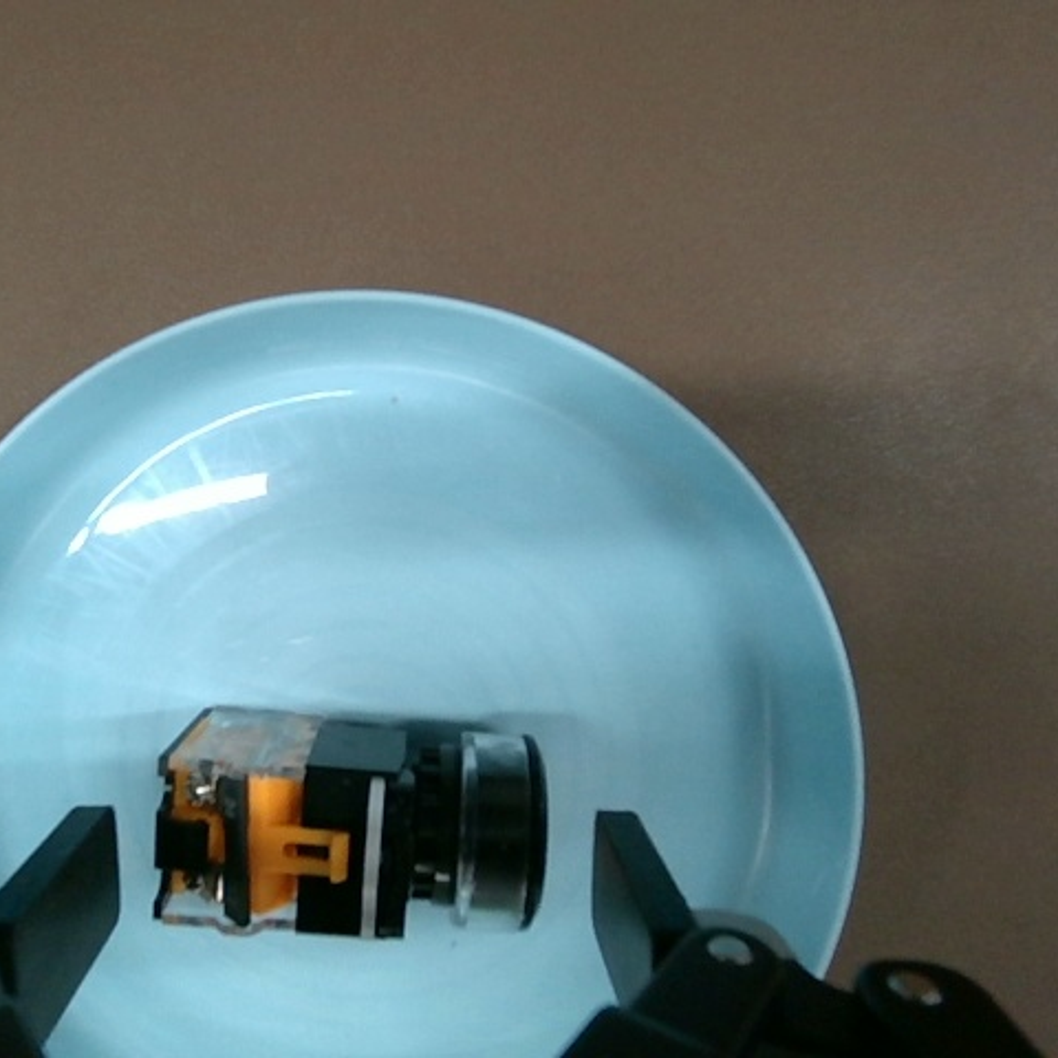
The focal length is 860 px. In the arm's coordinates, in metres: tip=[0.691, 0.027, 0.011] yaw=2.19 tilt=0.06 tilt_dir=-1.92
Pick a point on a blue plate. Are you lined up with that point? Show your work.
Blue plate: pixel (397, 505)
Where the gripper would land: (354, 861)
Gap right in the picture ~ 0.010 m
Gap up in the picture ~ 0.068 m
Picture right, in the arm's axes = (cos(yaw), sin(yaw)) = (cos(2.19), sin(2.19)) = (-0.580, 0.814)
Picture up, in the arm's axes = (-sin(yaw), cos(yaw)) = (-0.814, -0.580)
Move = gap right * picture right + gap up * picture up = 0.010 * (-0.580, 0.814) + 0.068 * (-0.814, -0.580) = (-0.061, -0.031) m
Target = tip + move = (0.691, 0.027) + (-0.061, -0.031) = (0.630, -0.004) m
Length of the move = sqrt((-0.061)**2 + (-0.031)**2) = 0.068 m
Lined up (within 0.02 m)? 0.068 >= 0.02, so no
